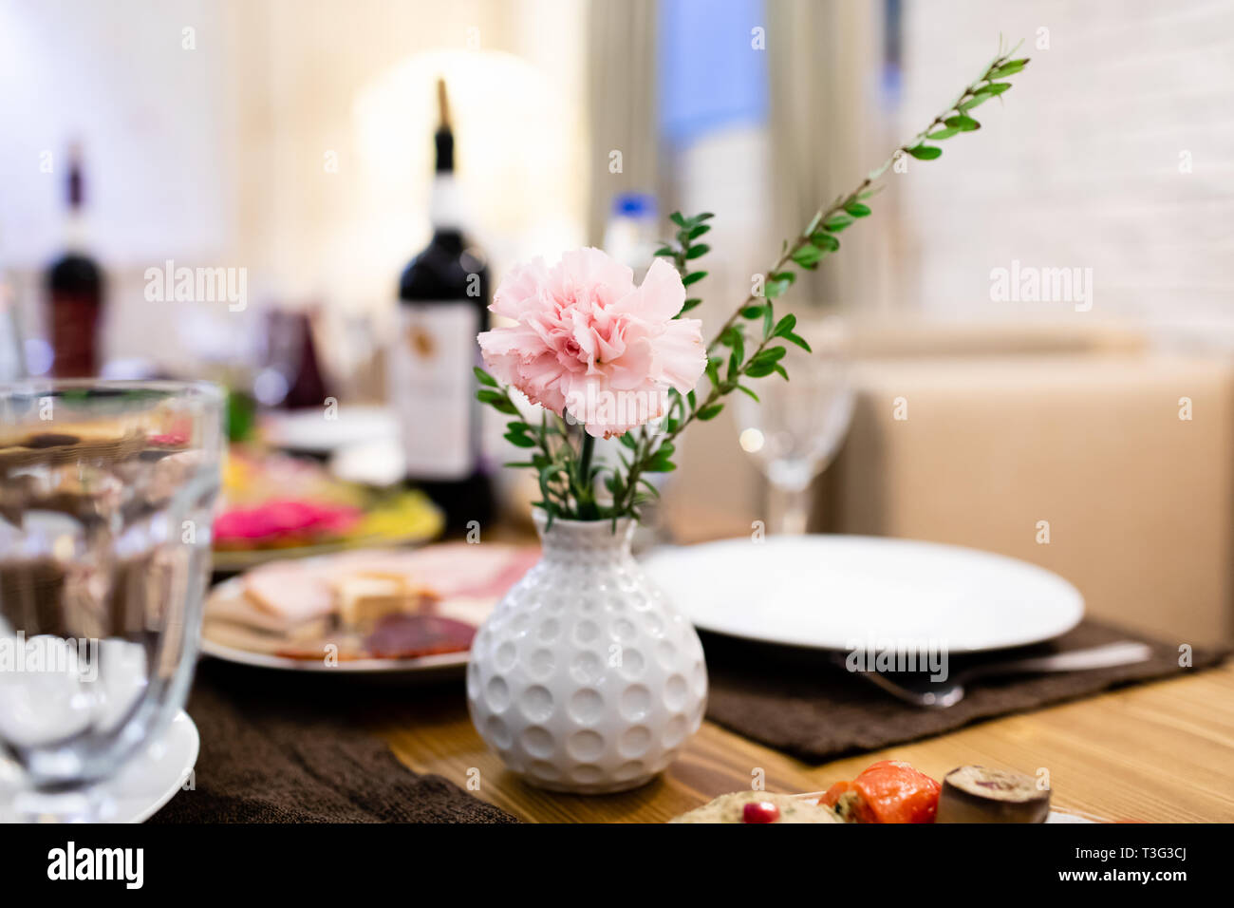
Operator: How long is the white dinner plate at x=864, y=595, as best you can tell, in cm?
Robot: Approximately 25.6 centimetres.
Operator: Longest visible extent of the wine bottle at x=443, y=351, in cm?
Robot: Roughly 34.3 centimetres at its longest.
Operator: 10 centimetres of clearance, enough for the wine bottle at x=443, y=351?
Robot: Yes
